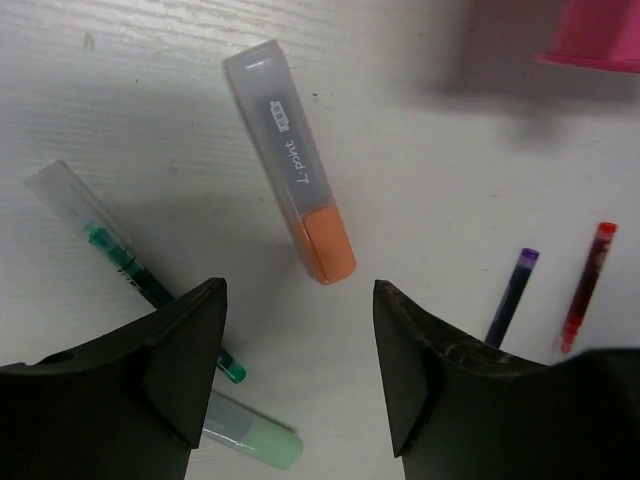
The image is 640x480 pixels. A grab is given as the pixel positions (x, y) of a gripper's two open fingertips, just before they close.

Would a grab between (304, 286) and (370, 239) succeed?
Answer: No

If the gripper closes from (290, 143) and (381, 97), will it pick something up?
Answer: No

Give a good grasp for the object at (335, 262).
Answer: [[253, 194], [340, 156]]

